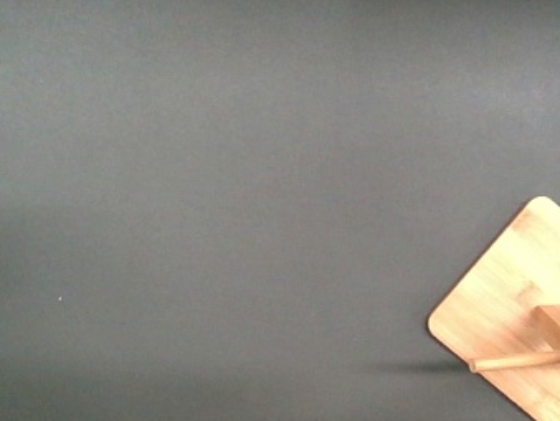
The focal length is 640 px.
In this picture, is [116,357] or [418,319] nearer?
[418,319]

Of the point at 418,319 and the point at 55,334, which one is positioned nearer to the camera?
the point at 418,319

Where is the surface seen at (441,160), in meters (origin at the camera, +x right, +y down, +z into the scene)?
(0.147, -0.045, 0.576)

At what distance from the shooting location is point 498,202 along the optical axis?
1.863 feet

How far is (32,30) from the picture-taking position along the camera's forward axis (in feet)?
2.10

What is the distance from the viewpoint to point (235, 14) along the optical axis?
23.86 inches

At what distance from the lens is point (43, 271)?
0.65 metres

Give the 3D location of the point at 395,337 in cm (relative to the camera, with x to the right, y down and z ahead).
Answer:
(10.9, 12.0, 58.7)

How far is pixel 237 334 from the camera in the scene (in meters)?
0.61

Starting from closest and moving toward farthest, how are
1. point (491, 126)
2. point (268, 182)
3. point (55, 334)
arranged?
1. point (491, 126)
2. point (268, 182)
3. point (55, 334)

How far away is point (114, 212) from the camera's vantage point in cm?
63.1

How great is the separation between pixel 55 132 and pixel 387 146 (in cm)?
31.1

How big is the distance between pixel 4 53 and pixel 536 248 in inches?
20.52

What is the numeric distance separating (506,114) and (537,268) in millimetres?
141

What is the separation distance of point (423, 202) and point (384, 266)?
0.07 metres

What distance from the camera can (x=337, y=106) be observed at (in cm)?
59.2

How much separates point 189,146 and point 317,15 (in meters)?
0.17

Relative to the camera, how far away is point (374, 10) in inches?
23.01

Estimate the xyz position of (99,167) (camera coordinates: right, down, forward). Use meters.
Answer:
(-0.166, -0.038, 0.632)

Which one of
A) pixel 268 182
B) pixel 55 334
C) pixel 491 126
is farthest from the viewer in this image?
pixel 55 334

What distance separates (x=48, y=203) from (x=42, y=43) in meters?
0.15

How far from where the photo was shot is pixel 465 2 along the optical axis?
22.44 inches

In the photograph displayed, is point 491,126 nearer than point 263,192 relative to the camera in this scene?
Yes
